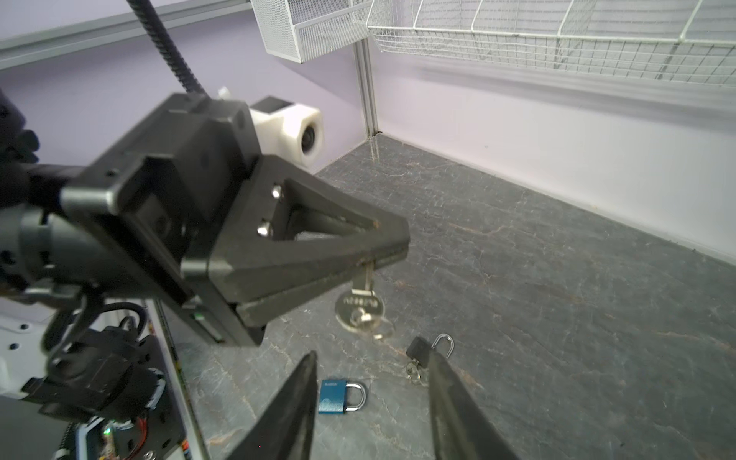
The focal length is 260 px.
* **required vertical gripper shift to the blue padlock at [333, 388], wrist frame:** 10.2 in down.
